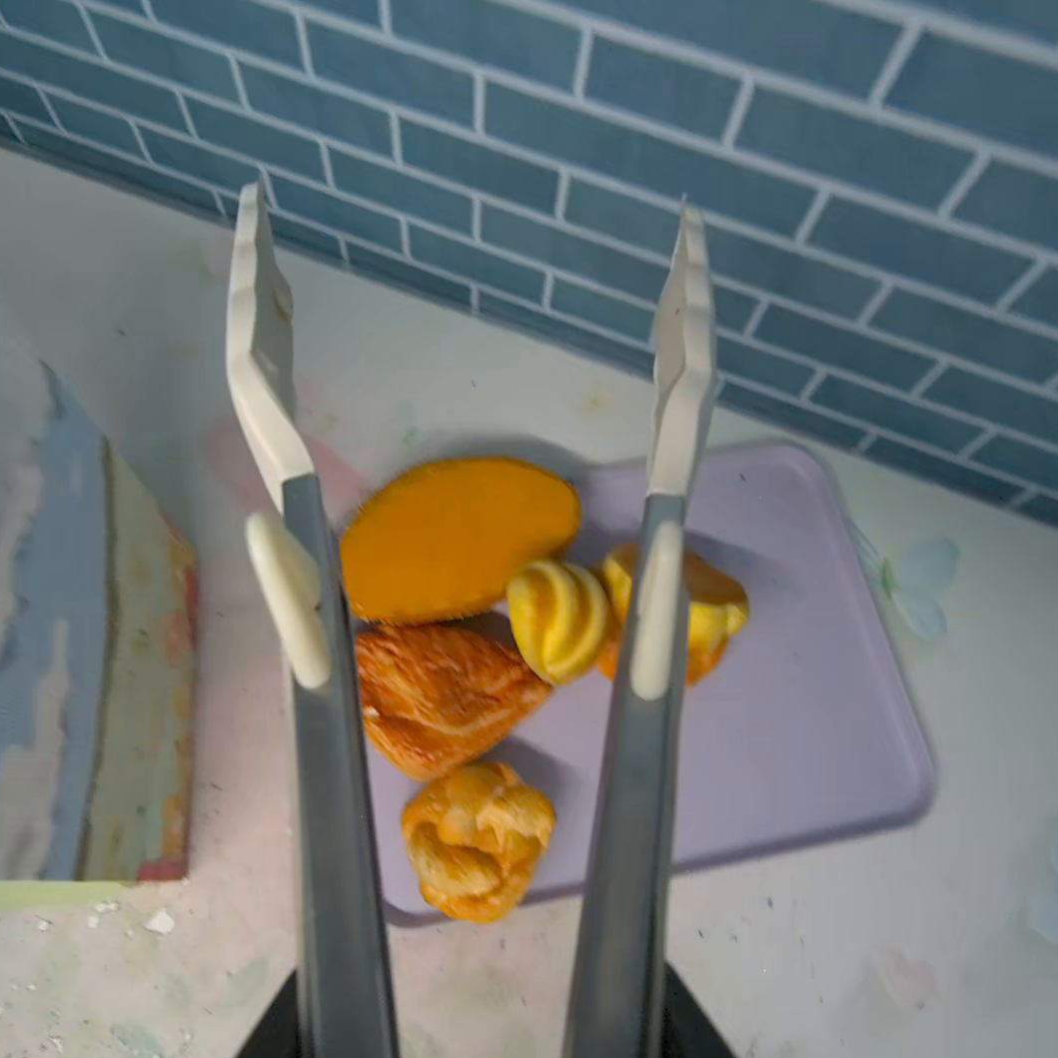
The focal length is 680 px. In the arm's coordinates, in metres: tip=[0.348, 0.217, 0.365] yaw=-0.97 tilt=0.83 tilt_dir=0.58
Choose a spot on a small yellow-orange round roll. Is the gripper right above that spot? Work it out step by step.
Small yellow-orange round roll: pixel (478, 822)
Spot straight below the gripper: (454, 915)
Gap right in the image ≈ 0.014 m
Gap up in the image ≈ 0.047 m
Image right, in the arm's axes = (cos(yaw), sin(yaw)) = (cos(-0.97), sin(-0.97)) = (0.565, -0.825)
Image up, in the arm's axes = (-sin(yaw), cos(yaw)) = (0.825, 0.565)
Move = gap right × image right + gap up × image up = 0.014 × (0.565, -0.825) + 0.047 × (0.825, 0.565) = (0.047, 0.015) m
Goal = tip + move = (0.348, 0.217) + (0.047, 0.015) = (0.395, 0.232) m
Distance to move = √(0.047² + 0.015²) = 0.049 m
Lined up (within 0.02 m)? 0.049 ≥ 0.02, so no
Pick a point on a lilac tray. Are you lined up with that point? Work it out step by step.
Lilac tray: pixel (804, 747)
Spot straight below the gripper: (454, 915)
Gap right in the image ≈ 0.238 m
Gap up in the image ≈ 0.095 m
Image right, in the arm's axes = (cos(yaw), sin(yaw)) = (cos(-0.97), sin(-0.97)) = (0.565, -0.825)
Image up, in the arm's axes = (-sin(yaw), cos(yaw)) = (0.825, 0.565)
Move = gap right × image right + gap up × image up = 0.238 × (0.565, -0.825) + 0.095 × (0.825, 0.565) = (0.213, -0.143) m
Goal = tip + move = (0.348, 0.217) + (0.213, -0.143) = (0.561, 0.074) m
Distance to move = √(0.213² + (-0.143)²) = 0.257 m
Lined up (within 0.02 m)? 0.257 ≥ 0.02, so no
